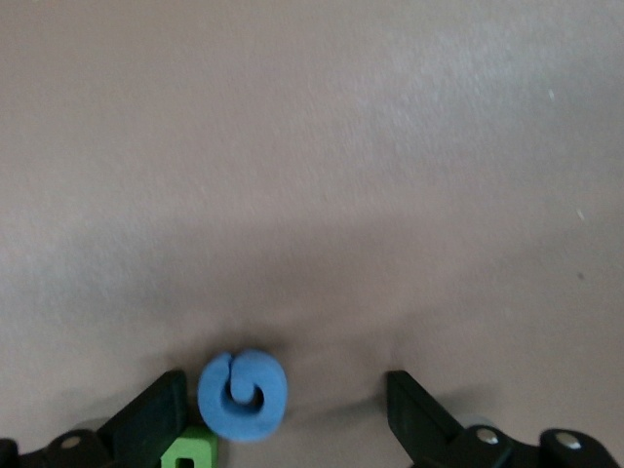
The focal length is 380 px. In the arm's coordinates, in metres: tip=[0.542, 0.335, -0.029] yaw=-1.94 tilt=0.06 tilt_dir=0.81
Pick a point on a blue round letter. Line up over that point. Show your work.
Blue round letter: pixel (242, 396)
Spot straight below the gripper: (289, 372)
Error right in the picture ≈ -0.012 m
Error up in the picture ≈ 0.007 m, ignoring height (the point only appears below the landing spot because of the viewpoint)
Picture right, in the arm's axes = (cos(yaw), sin(yaw)) = (cos(-1.94), sin(-1.94)) = (-0.361, -0.933)
Picture up, in the arm's axes = (-sin(yaw), cos(yaw)) = (0.933, -0.361)
Move = error right * picture right + error up * picture up = -0.012 * (-0.361, -0.933) + 0.007 * (0.933, -0.361) = (0.011, 0.009) m
Goal = tip + move = (0.542, 0.335) + (0.011, 0.009) = (0.553, 0.344) m
Length of the move = sqrt(0.011^2 + 0.009^2) = 0.014 m
Lined up before moving (within 0.02 m)? 0.014 < 0.02, so yes
